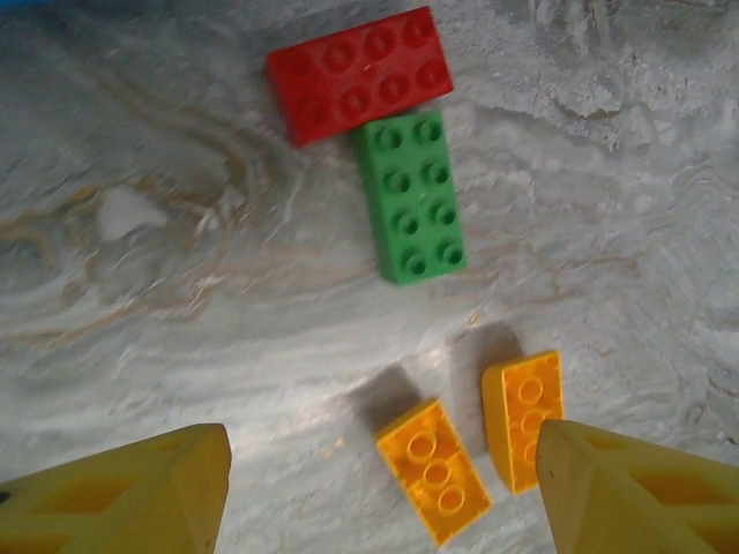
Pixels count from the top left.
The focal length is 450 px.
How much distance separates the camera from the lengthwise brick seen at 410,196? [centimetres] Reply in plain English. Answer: The range from the camera to the lengthwise brick seen at 410,196 is 17.4 cm.
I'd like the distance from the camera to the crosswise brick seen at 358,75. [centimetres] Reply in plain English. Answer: In this image, the depth of the crosswise brick seen at 358,75 is roughly 16.1 cm.
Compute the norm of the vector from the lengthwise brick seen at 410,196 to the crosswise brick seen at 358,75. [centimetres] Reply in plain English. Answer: The actual distance between the lengthwise brick seen at 410,196 and the crosswise brick seen at 358,75 is close to 4.7 cm.
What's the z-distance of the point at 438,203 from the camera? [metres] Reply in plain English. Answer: In this image, the depth of the point at 438,203 is roughly 0.178 m.
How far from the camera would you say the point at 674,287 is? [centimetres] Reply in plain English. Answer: Measured from the camera, the point at 674,287 is 25.3 cm away.
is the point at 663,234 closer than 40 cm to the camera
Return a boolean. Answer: true
